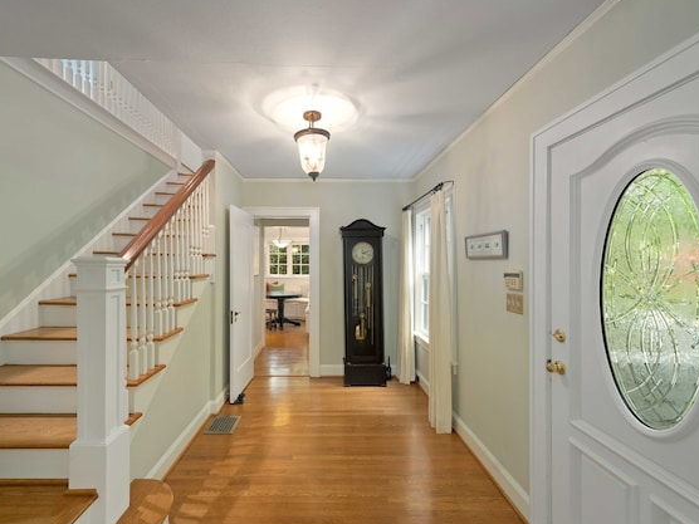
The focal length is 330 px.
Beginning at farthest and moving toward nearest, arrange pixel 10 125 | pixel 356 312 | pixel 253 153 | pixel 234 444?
pixel 356 312 → pixel 253 153 → pixel 234 444 → pixel 10 125

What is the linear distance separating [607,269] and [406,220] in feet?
8.41

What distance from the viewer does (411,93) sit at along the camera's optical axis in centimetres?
204

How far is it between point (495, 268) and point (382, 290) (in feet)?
6.14

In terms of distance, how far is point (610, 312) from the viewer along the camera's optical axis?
54.3 inches

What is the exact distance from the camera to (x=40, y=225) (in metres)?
2.19

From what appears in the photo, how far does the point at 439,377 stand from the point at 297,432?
1.29 meters

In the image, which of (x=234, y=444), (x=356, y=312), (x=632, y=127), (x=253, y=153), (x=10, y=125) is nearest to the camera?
(x=632, y=127)

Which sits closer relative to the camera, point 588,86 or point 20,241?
point 588,86

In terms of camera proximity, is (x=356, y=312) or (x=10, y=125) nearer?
(x=10, y=125)

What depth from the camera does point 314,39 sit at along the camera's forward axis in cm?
149

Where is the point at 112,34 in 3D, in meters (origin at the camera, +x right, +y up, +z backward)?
(-1.06, 1.02, -1.40)

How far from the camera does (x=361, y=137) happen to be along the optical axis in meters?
2.74

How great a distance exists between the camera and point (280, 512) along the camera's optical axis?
1.88 m

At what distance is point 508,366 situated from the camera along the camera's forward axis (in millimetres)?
2093

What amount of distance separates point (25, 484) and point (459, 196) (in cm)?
320

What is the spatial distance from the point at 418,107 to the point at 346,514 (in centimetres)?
256

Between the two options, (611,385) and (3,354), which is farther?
(3,354)

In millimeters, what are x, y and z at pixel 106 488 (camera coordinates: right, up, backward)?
(-1069, -991, -1381)

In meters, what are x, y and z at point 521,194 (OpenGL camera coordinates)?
(0.97, 0.39, -1.93)

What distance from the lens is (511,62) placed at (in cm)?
173

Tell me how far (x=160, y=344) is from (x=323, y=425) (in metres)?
1.58

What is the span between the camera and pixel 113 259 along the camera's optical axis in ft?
4.64
